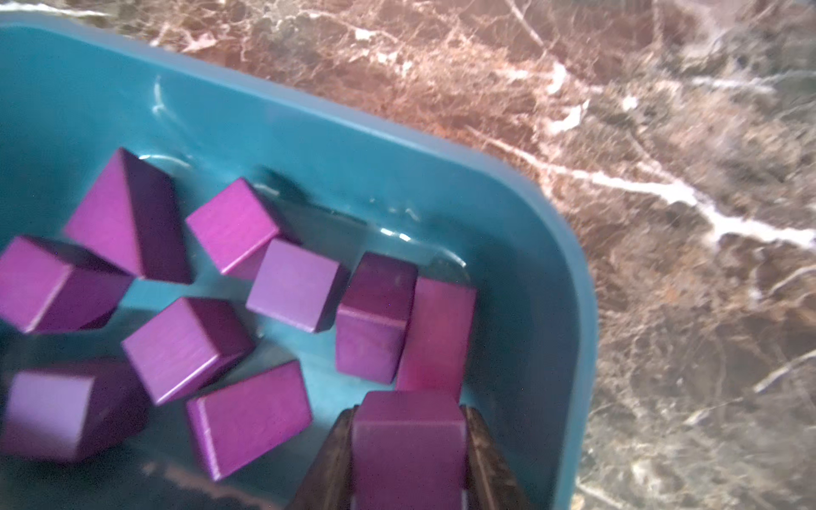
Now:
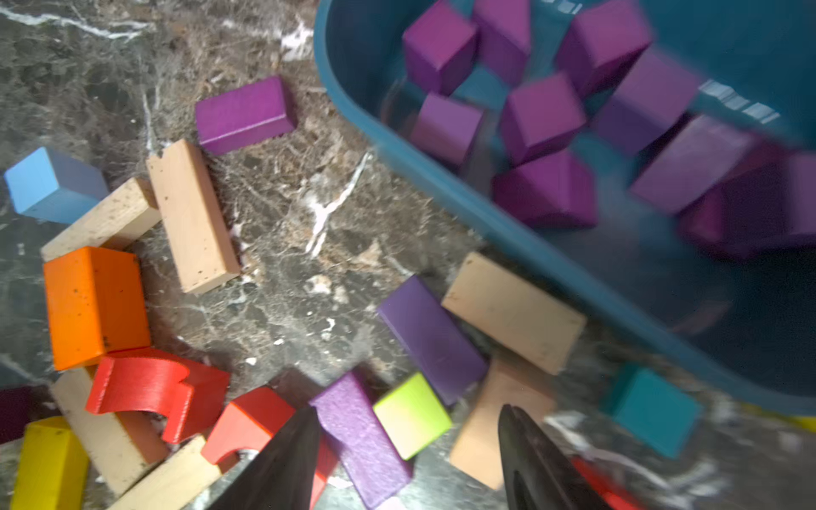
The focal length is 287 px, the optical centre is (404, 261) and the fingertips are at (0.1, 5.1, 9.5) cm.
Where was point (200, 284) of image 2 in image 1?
out of view
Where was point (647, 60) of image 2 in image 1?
[277, 253]
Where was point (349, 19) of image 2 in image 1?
out of view
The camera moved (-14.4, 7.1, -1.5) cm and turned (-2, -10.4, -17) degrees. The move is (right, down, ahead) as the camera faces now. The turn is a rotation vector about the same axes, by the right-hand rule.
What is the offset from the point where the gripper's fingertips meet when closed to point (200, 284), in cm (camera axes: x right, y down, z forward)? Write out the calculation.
Same point in image 1: out of view, so can't triangulate
Estimated depth ≈ 16.9 cm
Right of the camera = (x − centre x) × depth ÷ focal length = (200 − 404) × 16.9 ÷ 287 = -12.0 cm
Down from the camera = (y − centre y) × depth ÷ focal length = (284 − 261) × 16.9 ÷ 287 = 1.4 cm
From the fingertips = (right, down, depth) − fingertips = (-12.0, 1.4, 16.9) − (0.1, 5.1, 9.5) = (-12.1, -3.7, 7.4) cm
Between the fingers? no
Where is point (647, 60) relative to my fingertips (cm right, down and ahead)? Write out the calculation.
Same point in image 1: (277, 253)
Lens distortion: small
With the camera's turn undone = (277, 253) rotated by (2, 10.4, 17) degrees = (343, 216)
Disparity in x = 343 − 647 = -304 px
Pixels from centre = 343 − 404 = -61 px
Depth = (focal length × move right − pixels from centre × move ahead) ÷ disparity = (287 × (-14.4) − (-61) × (-1.5)) ÷ (-304) = (-4132.8 − 91.5) ÷ (-304) = -4224.3 ÷ (-304) = 13.9 cm
Right of the camera ≈ 11.8 cm
Down from the camera ≈ -9.1 cm
From the fingertips = (right, down, depth) − fingertips = (11.8, -9.1, 13.9) − (0.1, 5.1, 9.5) = (11.7, -14.2, 4.4) cm
Between the fingers? no
